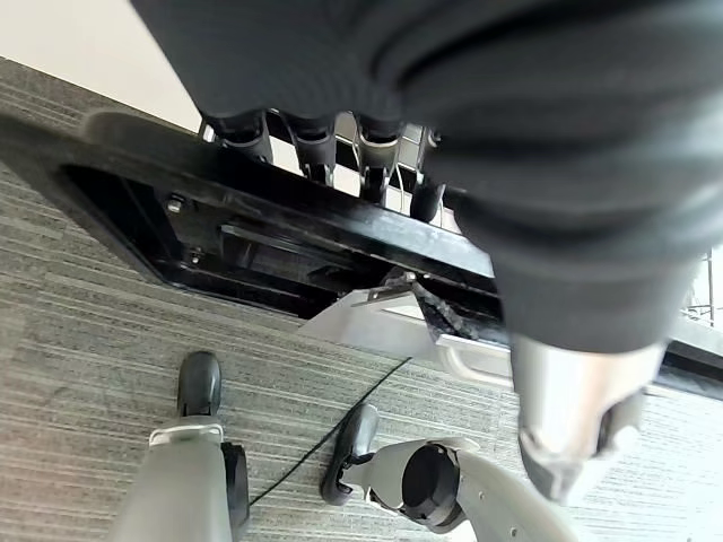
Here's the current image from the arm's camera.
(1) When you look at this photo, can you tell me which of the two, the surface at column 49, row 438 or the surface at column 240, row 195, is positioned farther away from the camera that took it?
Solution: The surface at column 49, row 438
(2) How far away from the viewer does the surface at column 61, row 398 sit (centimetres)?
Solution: Around 55.9 cm
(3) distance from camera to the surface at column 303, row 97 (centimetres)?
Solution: Around 6.1 cm
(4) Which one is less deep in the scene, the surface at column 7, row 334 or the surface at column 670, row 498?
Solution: The surface at column 7, row 334
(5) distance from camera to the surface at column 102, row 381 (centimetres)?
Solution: Around 57.8 cm
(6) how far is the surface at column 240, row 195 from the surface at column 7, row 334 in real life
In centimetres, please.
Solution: Around 69.7 cm
